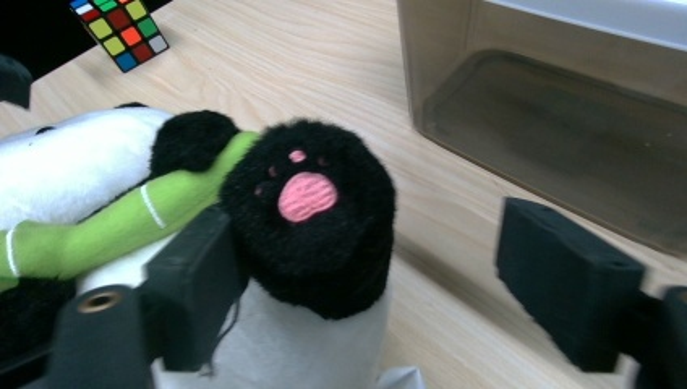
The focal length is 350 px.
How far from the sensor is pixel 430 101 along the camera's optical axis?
227 millimetres

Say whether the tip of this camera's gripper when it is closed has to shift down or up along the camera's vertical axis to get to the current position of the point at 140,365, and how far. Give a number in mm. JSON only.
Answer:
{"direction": "down", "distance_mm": 17}

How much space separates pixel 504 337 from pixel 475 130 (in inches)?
4.73

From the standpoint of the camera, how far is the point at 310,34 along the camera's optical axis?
0.36m

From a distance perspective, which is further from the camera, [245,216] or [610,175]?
[610,175]

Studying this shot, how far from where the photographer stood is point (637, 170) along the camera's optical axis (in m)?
0.17

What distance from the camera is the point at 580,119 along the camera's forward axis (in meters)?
0.17

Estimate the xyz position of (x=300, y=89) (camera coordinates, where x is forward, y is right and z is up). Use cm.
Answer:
(31.3, -3.8, 9.2)

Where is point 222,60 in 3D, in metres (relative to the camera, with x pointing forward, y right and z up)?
(0.356, -0.122, 0.135)

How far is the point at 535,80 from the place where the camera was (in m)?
0.17

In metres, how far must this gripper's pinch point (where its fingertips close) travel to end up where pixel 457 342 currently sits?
0.11

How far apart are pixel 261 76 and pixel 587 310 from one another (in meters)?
0.32

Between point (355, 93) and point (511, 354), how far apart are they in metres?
0.22

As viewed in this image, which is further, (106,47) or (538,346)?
(106,47)

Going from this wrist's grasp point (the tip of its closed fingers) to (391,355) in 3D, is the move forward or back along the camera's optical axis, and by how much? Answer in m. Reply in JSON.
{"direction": "forward", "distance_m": 0.071}

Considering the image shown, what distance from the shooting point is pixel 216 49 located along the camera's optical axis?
36.9cm

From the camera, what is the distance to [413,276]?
0.21 metres

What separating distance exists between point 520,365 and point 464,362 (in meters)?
0.03

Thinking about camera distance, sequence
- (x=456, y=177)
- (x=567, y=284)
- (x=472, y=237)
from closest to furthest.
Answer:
(x=567, y=284) < (x=472, y=237) < (x=456, y=177)

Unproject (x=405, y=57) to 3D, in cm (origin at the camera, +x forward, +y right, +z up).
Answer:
(21.5, 3.9, 8.4)

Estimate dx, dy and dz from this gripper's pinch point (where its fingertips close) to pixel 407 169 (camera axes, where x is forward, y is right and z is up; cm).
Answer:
(13.7, 3.7, 2.4)

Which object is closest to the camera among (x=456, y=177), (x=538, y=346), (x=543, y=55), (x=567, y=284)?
(x=567, y=284)

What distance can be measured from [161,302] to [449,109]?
20.0cm

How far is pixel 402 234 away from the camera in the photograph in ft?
0.73

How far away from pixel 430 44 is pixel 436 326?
0.15 meters

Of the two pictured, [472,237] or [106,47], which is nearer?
[472,237]

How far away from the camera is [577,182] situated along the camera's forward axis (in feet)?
0.64
